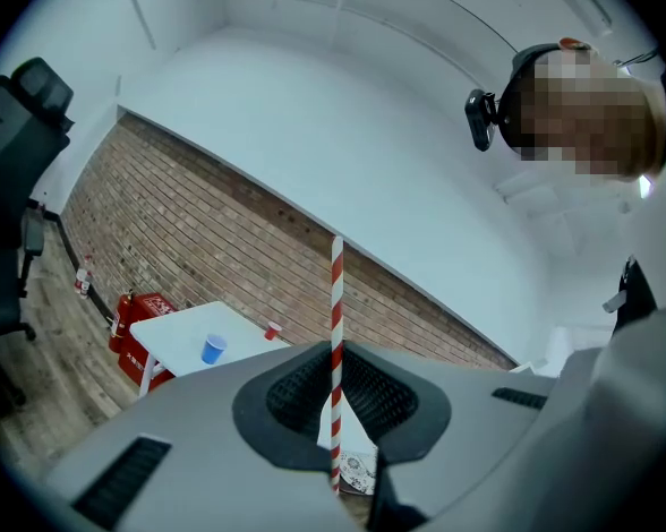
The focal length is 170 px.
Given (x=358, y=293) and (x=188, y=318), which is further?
(x=358, y=293)

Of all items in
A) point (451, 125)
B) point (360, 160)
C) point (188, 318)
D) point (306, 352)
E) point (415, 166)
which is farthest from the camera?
point (451, 125)

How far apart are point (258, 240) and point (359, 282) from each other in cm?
67.8

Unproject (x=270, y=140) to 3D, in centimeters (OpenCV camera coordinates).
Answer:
(-39.3, -76.8, 88.0)

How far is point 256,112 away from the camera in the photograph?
2.847ft

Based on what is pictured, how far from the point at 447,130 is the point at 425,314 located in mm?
1728

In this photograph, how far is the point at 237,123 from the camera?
33.12 inches

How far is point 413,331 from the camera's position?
1156 mm

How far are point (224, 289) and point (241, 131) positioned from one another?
995mm

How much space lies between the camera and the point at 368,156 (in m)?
1.00

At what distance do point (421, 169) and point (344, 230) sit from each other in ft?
2.65

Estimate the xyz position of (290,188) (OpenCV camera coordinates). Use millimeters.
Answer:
(-239, -432, 892)

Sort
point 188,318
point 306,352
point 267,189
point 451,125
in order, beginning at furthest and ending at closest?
point 451,125 > point 267,189 > point 188,318 > point 306,352

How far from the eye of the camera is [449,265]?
1081 millimetres

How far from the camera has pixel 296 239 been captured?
102.7cm

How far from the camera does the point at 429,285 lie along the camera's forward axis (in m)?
1.04

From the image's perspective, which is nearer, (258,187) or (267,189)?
(267,189)

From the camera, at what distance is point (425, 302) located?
118.3cm

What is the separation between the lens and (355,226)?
0.95 metres

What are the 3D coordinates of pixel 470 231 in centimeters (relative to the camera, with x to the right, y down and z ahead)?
(112.0, -27.4, 115.3)

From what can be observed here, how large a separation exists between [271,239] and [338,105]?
3.628 ft

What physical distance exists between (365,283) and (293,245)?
1.685 feet

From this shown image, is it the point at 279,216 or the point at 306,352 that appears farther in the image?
the point at 279,216
